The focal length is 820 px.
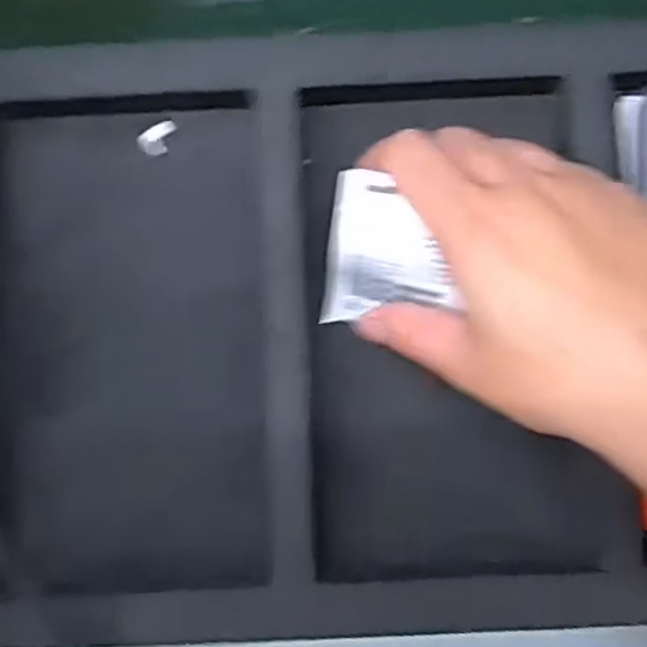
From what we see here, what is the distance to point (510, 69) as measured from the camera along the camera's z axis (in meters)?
0.311

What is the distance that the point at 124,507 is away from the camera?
0.319m

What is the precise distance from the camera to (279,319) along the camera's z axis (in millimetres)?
299

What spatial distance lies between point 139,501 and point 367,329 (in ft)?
0.367

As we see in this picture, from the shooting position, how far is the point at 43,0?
42.6 centimetres

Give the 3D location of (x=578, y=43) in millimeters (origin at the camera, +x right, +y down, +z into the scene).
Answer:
(99, -108, 311)

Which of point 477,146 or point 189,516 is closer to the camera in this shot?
point 477,146

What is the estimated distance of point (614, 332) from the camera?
0.231 meters

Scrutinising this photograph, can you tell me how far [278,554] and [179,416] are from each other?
0.070 meters

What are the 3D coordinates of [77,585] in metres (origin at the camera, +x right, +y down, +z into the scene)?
(-0.092, 0.098, 0.310)

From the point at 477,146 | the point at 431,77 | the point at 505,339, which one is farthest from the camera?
the point at 431,77

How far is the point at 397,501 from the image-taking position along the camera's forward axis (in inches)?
11.79

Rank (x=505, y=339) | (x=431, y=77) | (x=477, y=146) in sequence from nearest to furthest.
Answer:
1. (x=505, y=339)
2. (x=477, y=146)
3. (x=431, y=77)

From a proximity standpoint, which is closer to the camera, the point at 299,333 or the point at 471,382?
the point at 471,382

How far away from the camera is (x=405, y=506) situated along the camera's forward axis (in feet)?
0.979

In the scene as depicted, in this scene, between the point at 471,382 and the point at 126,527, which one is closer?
the point at 471,382

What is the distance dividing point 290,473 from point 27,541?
0.104 metres

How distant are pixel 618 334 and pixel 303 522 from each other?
0.130 meters

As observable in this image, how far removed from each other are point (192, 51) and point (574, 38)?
0.148 meters

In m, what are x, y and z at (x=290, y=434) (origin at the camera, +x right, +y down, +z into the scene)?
(-0.012, 0.040, 0.296)

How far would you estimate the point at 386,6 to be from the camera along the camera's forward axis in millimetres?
427

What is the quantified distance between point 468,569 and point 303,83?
0.616 ft

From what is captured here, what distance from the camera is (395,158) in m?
0.274
